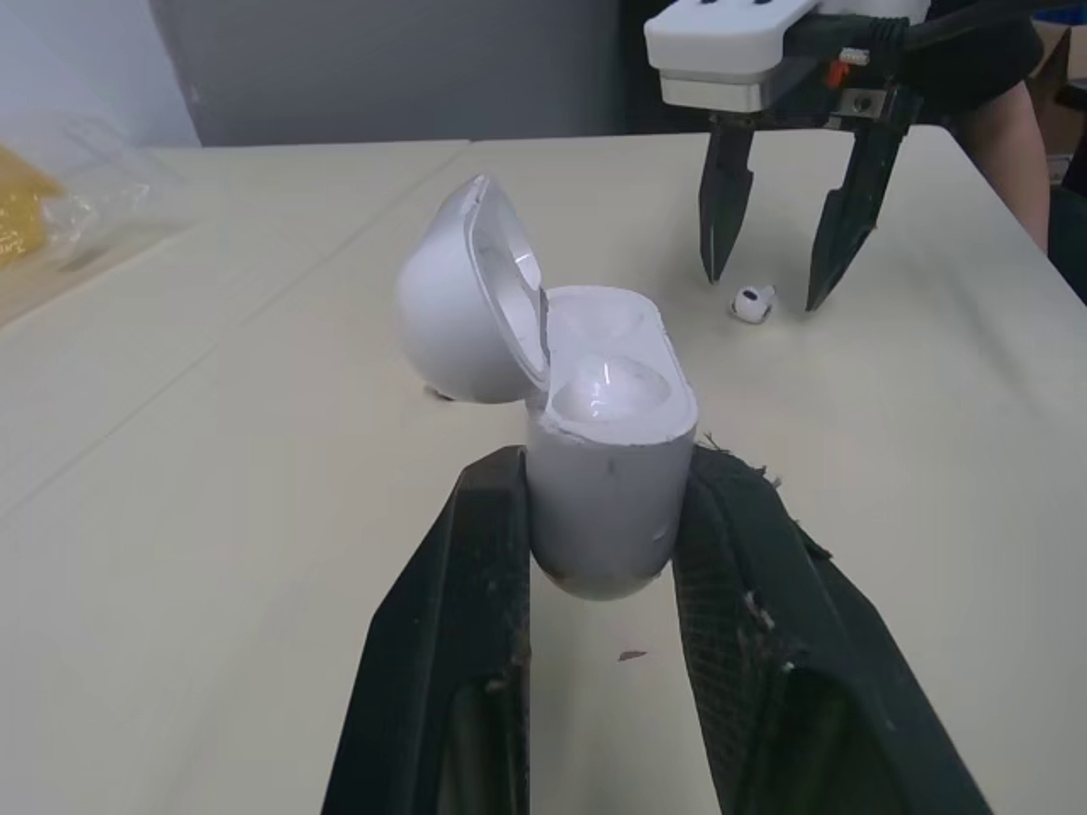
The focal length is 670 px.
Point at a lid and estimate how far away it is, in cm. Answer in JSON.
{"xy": [469, 296], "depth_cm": 7.1}
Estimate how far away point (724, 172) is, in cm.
29.4
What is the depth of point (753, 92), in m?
0.205
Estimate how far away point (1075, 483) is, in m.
0.219
